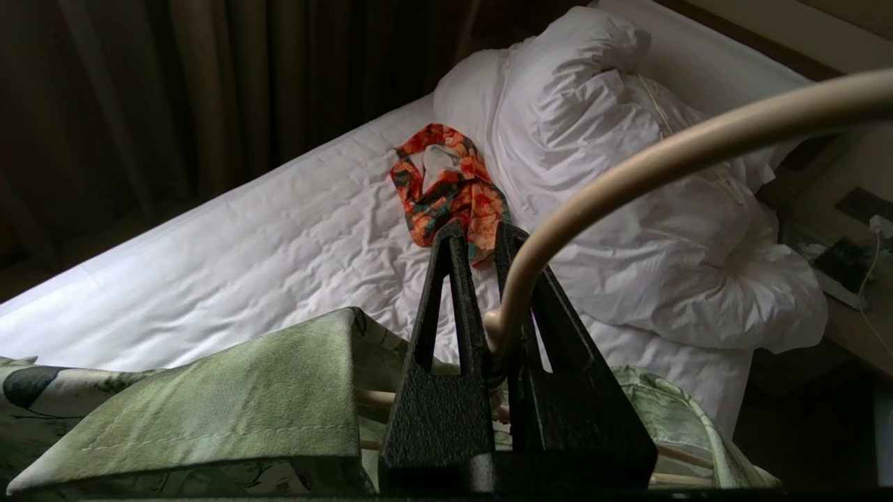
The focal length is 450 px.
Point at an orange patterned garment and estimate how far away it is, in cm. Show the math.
Pixel: (463, 197)
Endpoints: (406, 221), (489, 176)
Span in pixels = √((489 - 406)² + (221 - 176)²) = 94 px
Actual span ≈ 22.6 cm
Distance = focal length × actual span / span in pixels = 450 × 22.6 / 94 = 108.2 cm
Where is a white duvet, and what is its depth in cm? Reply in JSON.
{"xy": [677, 270], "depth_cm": 94.3}
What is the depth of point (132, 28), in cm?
137.6
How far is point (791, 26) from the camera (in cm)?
130.3
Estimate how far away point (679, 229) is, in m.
0.94
